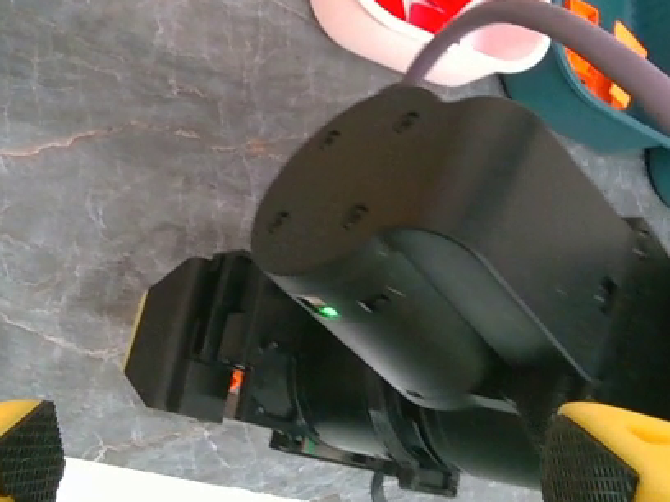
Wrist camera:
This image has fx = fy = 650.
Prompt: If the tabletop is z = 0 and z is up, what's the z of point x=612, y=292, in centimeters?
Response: 24.7 centimeters

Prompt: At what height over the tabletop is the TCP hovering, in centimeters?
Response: 25.4 centimeters

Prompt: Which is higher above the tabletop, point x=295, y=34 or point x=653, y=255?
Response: Point x=653, y=255

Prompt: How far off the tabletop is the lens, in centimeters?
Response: 34.3 centimeters

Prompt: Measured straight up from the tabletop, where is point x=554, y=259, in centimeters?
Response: 25.2 centimeters

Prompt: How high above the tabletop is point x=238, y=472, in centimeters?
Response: 0.0 centimeters

